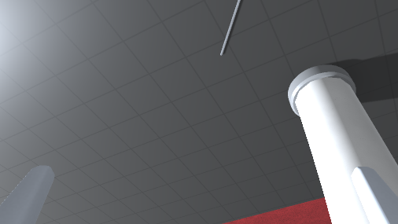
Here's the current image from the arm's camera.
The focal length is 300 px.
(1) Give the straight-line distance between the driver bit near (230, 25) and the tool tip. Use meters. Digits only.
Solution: 0.295
